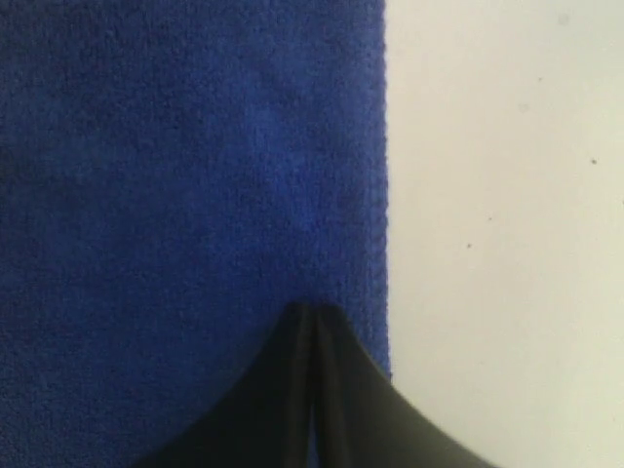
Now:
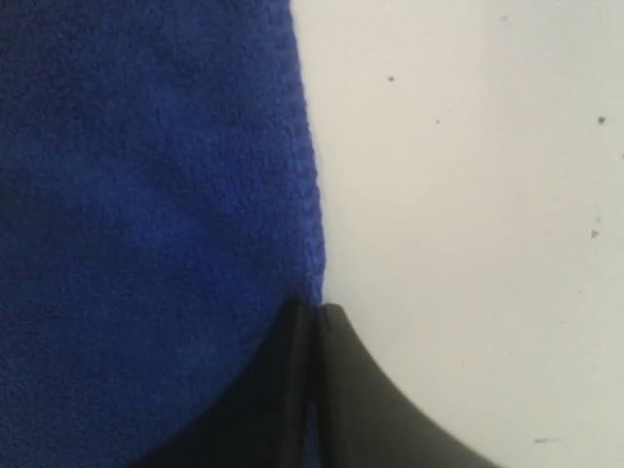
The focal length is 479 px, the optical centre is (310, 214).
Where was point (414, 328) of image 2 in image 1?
[583, 384]
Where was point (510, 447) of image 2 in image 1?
out of view
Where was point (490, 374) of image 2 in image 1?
out of view
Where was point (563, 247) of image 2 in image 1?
out of view
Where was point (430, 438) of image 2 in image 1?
on the gripper
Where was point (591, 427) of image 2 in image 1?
out of view
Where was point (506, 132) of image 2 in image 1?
out of view
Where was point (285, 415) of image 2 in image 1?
on the gripper
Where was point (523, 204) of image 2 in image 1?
out of view
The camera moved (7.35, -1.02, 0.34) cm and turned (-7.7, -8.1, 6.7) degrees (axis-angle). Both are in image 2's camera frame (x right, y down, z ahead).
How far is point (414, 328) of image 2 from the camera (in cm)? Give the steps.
Same point in image 1: (583, 384)
Lens distortion: small
With the camera's turn undone = (583, 384) rotated by (7.7, 8.1, -6.7) degrees = (685, 289)
Disparity in x = 685 - 414 = 271 px
Pixels from centre = 685 - 310 = 375 px
Depth = (focal length × move right - pixels from centre × move ahead) / disparity = (479 × 7.35 - 375 × 0.34) / 271 = (3520.65 - 127.5) / 271 = 3393.15 / 271 = 12.5 cm
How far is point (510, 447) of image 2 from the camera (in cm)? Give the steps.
Same point in image 1: out of view, so can't triangulate
Estimated depth ≈ 13.7 cm
